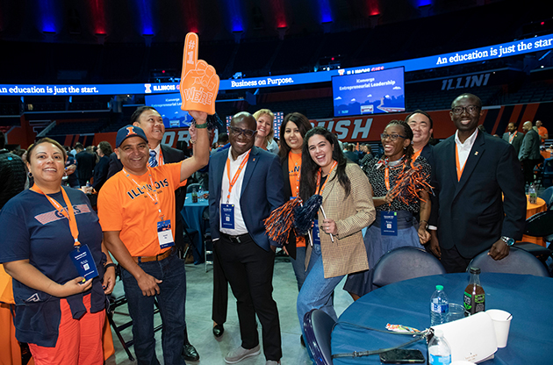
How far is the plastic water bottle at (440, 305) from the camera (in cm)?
158.8
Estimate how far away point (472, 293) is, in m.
1.555
